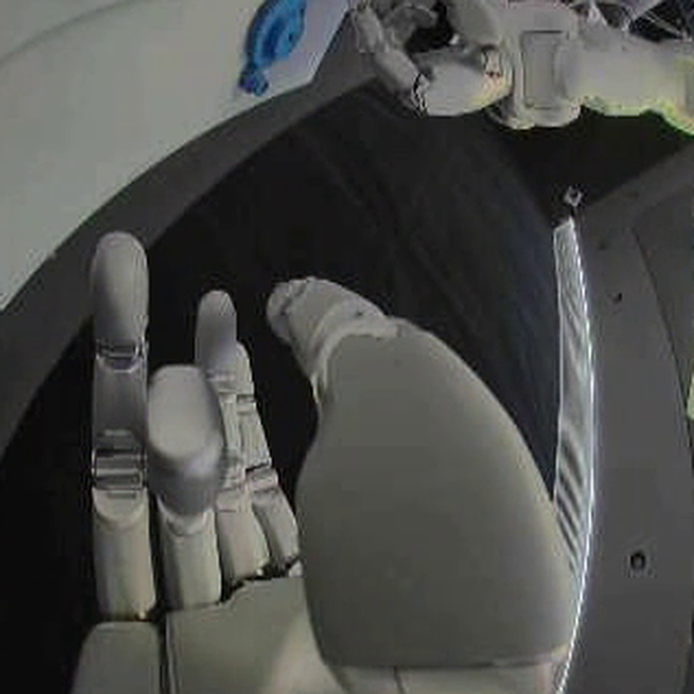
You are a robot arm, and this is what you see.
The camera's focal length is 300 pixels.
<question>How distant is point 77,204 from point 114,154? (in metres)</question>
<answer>0.03 metres or so.</answer>
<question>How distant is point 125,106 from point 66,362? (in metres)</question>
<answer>0.17 metres or so.</answer>
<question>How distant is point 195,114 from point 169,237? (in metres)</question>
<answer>0.13 metres or so.</answer>
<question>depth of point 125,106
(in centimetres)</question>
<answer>12 centimetres, roughly.</answer>
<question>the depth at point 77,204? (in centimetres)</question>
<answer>About 12 centimetres.</answer>
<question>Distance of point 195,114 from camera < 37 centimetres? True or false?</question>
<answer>True</answer>
